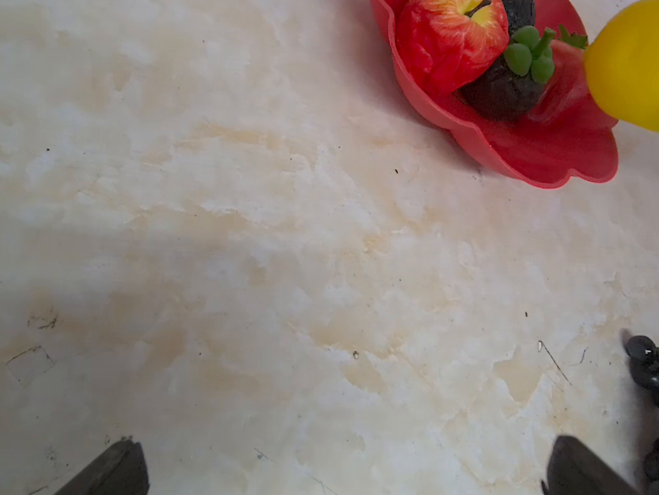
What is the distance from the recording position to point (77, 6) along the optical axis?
0.736ft

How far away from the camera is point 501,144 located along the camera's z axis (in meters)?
0.345

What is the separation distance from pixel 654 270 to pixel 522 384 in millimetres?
217

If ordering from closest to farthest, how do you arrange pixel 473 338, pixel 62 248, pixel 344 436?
1. pixel 62 248
2. pixel 344 436
3. pixel 473 338

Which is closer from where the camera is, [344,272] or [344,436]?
[344,436]

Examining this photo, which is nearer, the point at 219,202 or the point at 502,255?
the point at 219,202

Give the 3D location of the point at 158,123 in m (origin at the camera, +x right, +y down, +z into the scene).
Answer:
(-0.089, -0.061, 0.223)

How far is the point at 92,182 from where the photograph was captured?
7.86 inches

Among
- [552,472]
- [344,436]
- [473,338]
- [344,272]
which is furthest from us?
[473,338]

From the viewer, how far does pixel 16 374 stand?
0.166 metres

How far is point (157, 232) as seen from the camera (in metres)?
0.205

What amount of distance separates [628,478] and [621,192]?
0.243 metres

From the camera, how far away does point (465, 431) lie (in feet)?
0.795

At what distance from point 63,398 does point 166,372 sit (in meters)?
0.038

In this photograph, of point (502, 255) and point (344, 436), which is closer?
point (344, 436)

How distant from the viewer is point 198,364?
7.65 inches

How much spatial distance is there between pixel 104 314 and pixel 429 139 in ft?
0.768

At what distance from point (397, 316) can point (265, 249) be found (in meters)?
0.085

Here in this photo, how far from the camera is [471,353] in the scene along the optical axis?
0.860 feet

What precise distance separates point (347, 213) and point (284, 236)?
0.146 ft

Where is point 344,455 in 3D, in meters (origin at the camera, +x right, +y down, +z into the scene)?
(0.008, 0.093, 0.209)

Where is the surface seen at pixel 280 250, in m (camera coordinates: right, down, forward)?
(-0.026, 0.001, 0.230)

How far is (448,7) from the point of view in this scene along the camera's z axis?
0.262 metres
